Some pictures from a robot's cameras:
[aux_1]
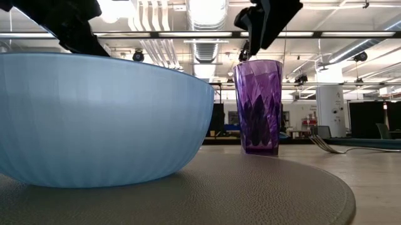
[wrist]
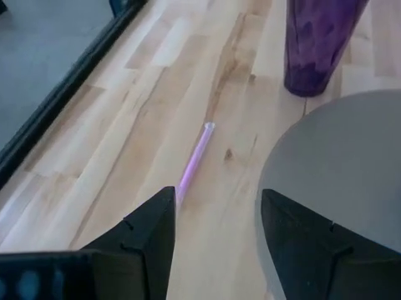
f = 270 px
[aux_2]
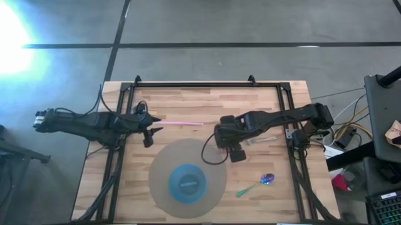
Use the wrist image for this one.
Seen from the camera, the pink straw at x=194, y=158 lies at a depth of three hundred forty-one millimetres.
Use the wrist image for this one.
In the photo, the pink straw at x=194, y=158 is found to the left of the gripper.
